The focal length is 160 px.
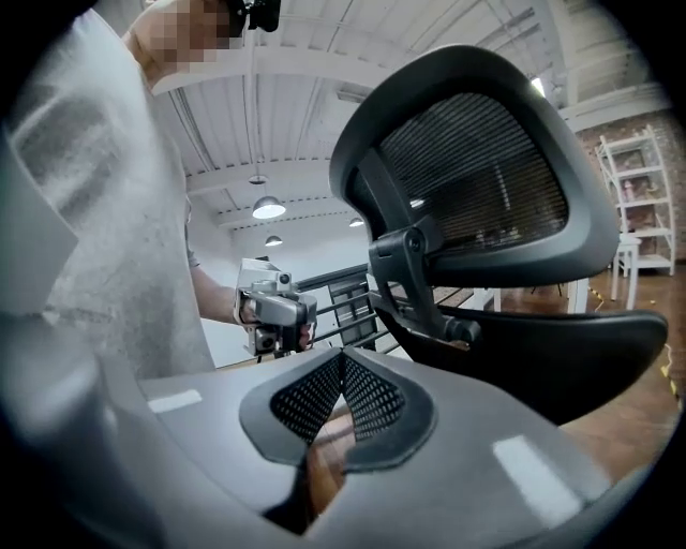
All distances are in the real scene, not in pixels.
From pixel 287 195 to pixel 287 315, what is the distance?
440.3cm

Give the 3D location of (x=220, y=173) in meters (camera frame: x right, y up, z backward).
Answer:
(-2.015, 1.593, -2.011)

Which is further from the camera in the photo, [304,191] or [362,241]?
[362,241]

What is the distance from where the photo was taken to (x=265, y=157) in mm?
2157

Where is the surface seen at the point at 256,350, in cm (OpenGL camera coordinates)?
(-14.3, -12.8, -23.0)

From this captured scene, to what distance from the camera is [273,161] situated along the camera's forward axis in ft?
7.642

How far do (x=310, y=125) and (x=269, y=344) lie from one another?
8.682 ft

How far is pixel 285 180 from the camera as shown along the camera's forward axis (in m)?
3.101

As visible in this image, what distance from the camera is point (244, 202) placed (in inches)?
136.37

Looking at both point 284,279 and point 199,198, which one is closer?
point 284,279

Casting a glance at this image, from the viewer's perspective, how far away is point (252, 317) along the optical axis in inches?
9.42

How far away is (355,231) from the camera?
22.556 feet

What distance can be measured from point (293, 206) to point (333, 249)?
8.583ft

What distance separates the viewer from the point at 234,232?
16.482ft

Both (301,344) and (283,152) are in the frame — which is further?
(283,152)

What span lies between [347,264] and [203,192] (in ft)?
17.842

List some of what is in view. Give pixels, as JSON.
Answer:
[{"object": "backrest", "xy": [482, 178]}]

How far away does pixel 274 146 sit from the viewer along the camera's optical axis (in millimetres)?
1987
